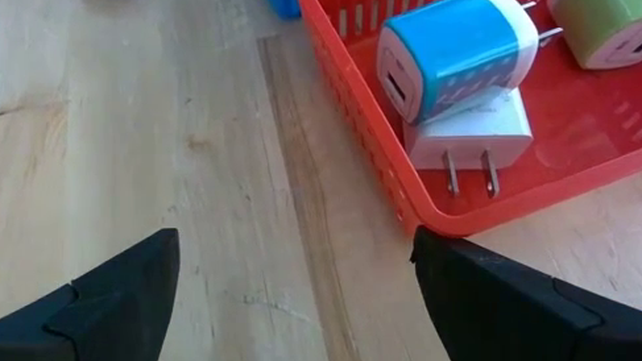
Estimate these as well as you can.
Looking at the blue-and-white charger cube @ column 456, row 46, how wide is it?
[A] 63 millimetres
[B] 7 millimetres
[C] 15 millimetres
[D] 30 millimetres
D
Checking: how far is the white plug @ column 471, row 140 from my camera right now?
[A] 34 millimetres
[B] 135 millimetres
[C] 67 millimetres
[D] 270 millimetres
B
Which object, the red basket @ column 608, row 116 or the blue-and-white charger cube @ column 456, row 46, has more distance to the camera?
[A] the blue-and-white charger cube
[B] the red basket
B
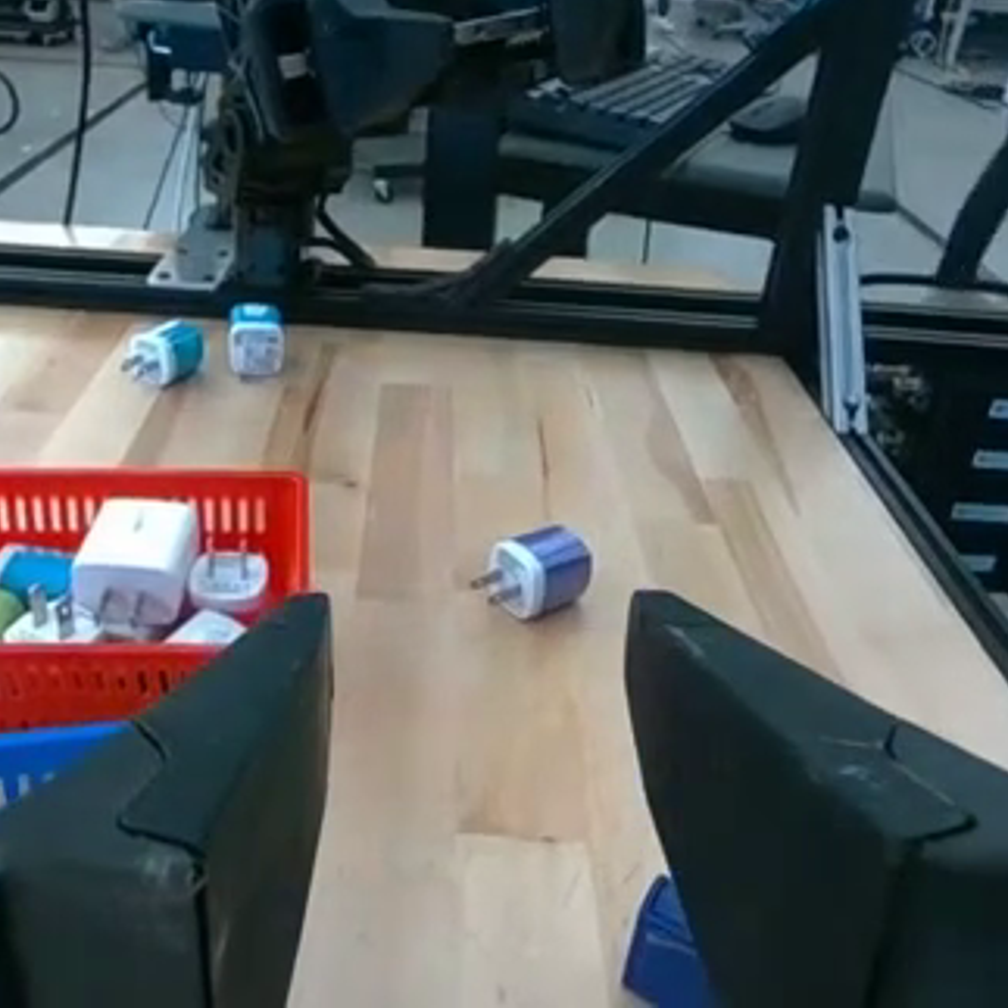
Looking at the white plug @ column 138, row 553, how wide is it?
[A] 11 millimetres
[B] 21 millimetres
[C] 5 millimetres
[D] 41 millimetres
D
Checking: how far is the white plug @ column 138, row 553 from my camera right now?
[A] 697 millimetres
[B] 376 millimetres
B
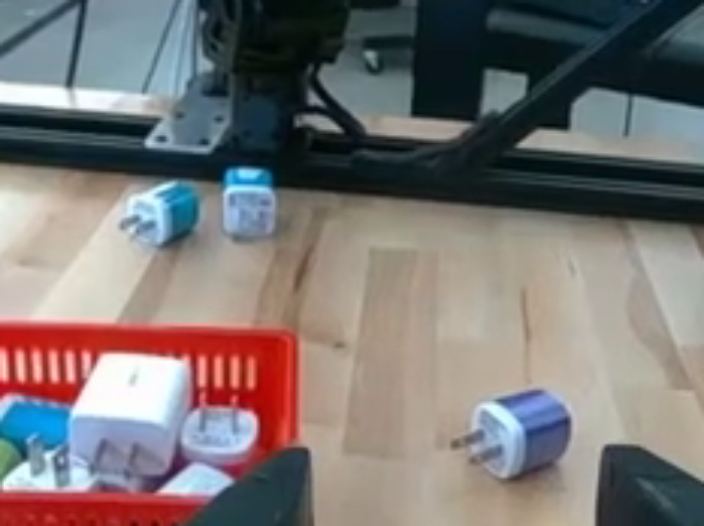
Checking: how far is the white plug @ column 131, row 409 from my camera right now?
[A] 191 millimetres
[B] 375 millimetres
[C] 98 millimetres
B
